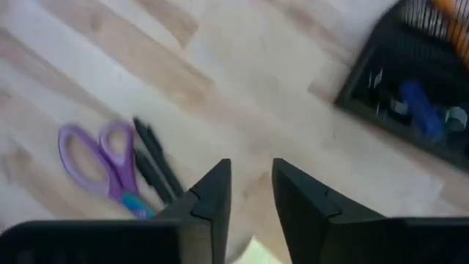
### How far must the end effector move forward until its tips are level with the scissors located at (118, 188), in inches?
4.1 inches

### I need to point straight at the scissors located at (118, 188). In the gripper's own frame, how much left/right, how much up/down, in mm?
124 millimetres left, then 81 millimetres down

